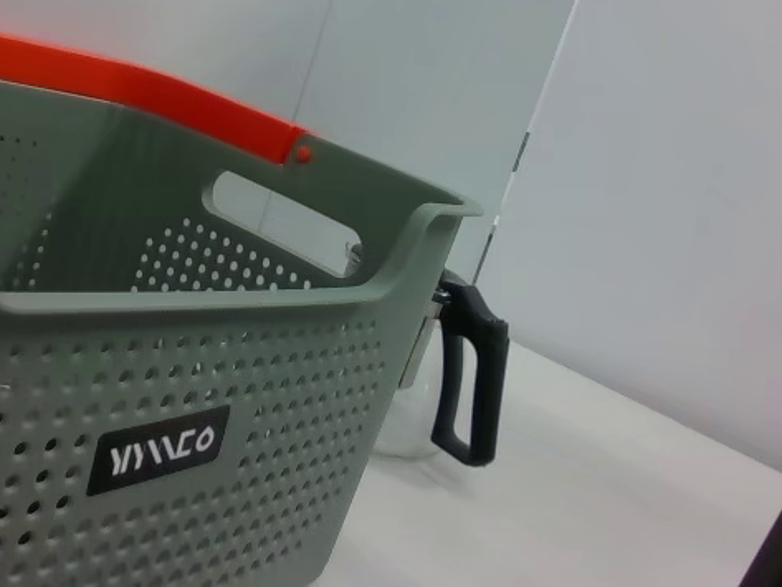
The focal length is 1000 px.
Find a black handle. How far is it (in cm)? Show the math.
Pixel: (467, 318)
Edge pixels: (466, 463), (476, 288)
Apparent size = √((476 - 466)² + (463 - 288)²) = 175 px
Real size ≈ 10.8 cm
Distance from the camera = focal length × real size / apparent size = 1000 × 10.8 / 175 = 61.7 cm
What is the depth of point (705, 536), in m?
0.68
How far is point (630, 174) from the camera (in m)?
0.97
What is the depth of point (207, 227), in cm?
56.9
